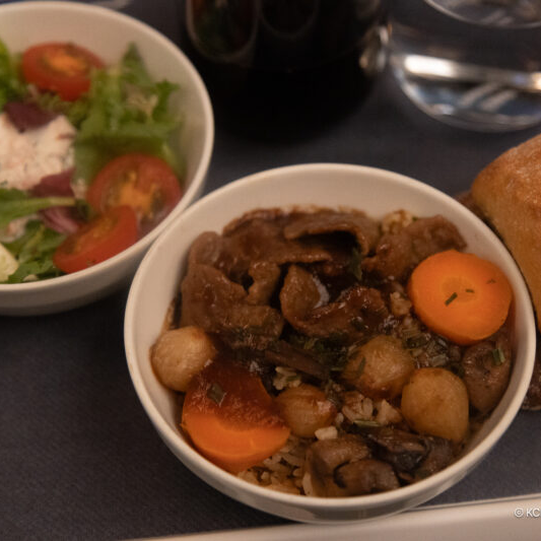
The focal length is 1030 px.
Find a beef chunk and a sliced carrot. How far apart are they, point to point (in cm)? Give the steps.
Beef chunk: pixel (412, 248), depth ≈ 32.1 cm
Sliced carrot: pixel (231, 417), depth ≈ 29.1 cm
Gap across the image ≈ 7.3 cm
Depth gap = 32.1 - 29.1 = 3.0 cm
Distance = √(gap across the image² + depth gap²) = √(7.3² + 3.0²) = 7.9 cm
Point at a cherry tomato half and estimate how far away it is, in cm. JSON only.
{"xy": [136, 188], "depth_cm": 36.1}
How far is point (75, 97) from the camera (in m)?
0.39
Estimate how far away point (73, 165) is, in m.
0.37
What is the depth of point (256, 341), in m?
0.30
